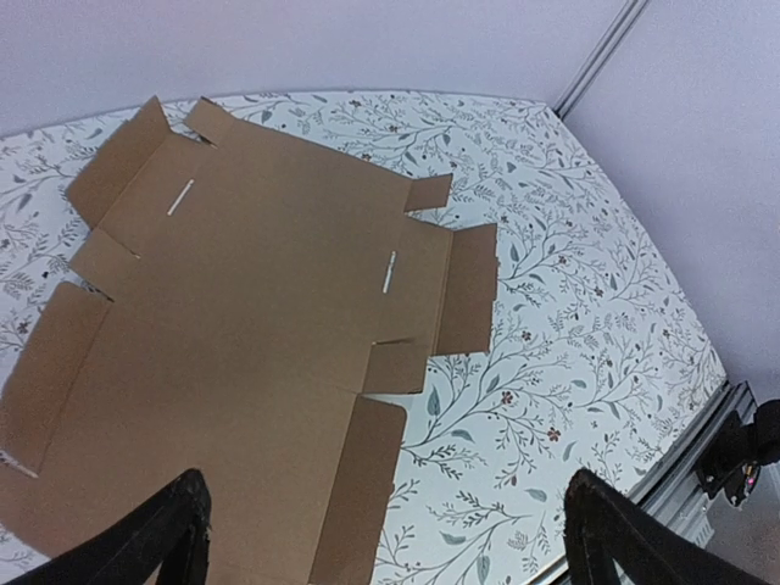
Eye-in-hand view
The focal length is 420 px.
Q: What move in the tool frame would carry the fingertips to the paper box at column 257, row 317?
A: 12.5 centimetres to the left, 10.3 centimetres down, 27.6 centimetres forward.
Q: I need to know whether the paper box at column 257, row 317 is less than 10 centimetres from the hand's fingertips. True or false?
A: False.
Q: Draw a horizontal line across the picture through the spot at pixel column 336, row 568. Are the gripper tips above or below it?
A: Above.
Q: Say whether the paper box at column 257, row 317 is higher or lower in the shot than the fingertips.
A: Higher.
